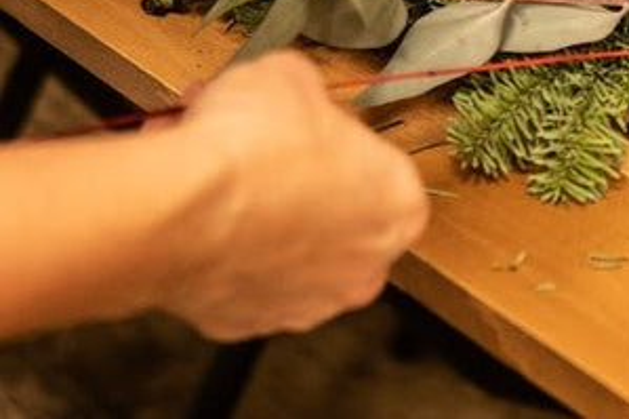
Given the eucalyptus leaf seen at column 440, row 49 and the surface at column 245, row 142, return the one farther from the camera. My answer is the eucalyptus leaf seen at column 440, row 49.
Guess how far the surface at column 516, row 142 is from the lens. The camera is 1.124 m from the surface at column 516, row 142.
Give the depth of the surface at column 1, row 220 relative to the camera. The depth is 0.910 m.
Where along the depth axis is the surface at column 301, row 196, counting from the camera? That's 0.965 m.
